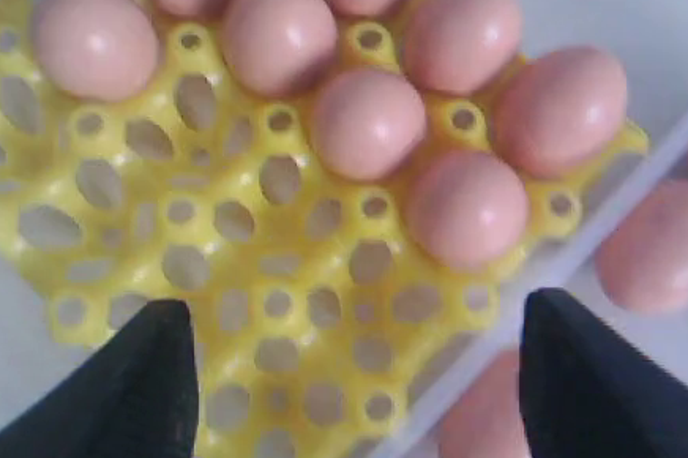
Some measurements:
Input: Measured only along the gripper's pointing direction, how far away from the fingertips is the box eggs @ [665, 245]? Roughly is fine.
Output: ~15 cm
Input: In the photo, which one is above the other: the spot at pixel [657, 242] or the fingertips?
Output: the spot at pixel [657, 242]
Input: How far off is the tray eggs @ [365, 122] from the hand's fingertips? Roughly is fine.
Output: ~15 cm
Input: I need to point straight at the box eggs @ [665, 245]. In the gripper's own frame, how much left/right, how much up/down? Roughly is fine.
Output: 11 cm right and 6 cm down
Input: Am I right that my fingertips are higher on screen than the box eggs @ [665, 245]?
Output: no
